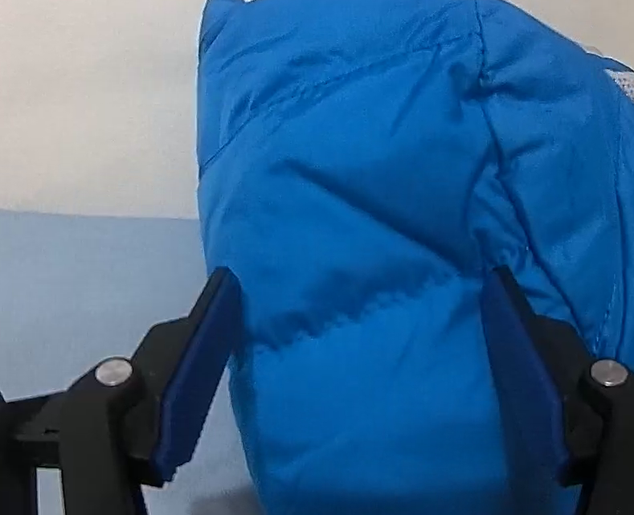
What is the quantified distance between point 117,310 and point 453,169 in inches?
5.06

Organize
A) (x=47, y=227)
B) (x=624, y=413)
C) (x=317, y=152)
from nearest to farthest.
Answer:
(x=624, y=413) < (x=317, y=152) < (x=47, y=227)

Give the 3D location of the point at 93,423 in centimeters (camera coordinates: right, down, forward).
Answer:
(-3.4, 2.7, 6.9)

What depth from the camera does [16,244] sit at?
0.168 m

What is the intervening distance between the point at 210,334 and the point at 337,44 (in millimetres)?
96

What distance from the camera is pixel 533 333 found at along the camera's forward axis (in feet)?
0.307

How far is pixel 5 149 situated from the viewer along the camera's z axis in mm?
173

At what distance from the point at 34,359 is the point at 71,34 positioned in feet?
0.459

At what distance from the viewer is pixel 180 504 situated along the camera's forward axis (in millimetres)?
166

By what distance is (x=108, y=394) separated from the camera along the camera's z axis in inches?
2.95

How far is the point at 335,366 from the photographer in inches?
5.08

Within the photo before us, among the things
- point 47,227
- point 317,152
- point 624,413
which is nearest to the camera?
point 624,413

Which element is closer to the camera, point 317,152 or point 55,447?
point 55,447

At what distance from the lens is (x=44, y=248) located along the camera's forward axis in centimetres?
17.1

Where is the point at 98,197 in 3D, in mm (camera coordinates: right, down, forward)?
(-86, -20, 181)

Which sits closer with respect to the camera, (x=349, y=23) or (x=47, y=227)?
(x=349, y=23)

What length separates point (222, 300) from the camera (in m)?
0.112

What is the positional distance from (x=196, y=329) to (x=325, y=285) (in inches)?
1.67

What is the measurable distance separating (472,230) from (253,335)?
0.068 m

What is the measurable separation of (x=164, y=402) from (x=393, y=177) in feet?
0.283

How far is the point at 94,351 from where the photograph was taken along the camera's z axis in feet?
0.557

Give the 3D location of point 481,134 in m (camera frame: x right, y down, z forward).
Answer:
(0.050, -0.036, 0.140)

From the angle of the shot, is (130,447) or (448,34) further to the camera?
(448,34)
